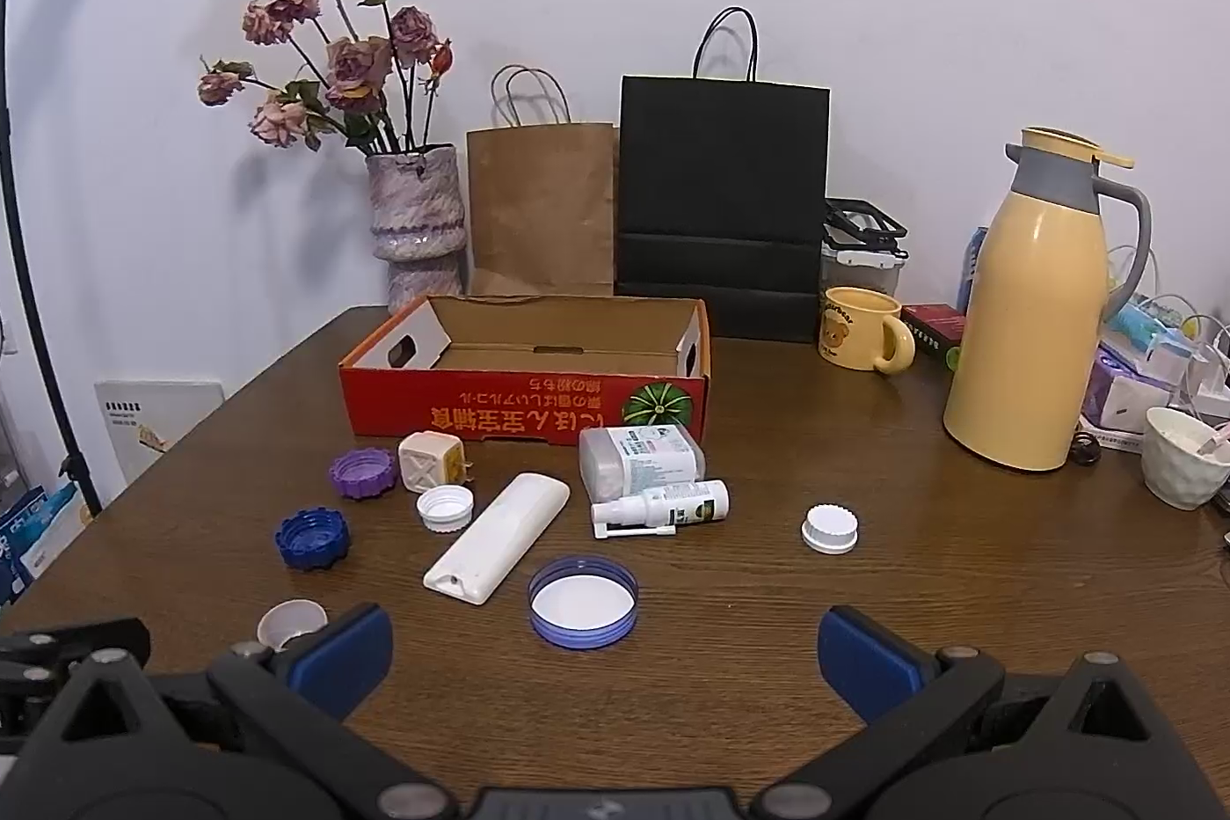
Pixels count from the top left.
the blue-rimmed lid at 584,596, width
66 mm.
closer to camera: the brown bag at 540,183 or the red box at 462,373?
The red box.
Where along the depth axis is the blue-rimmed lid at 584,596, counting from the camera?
402 mm.
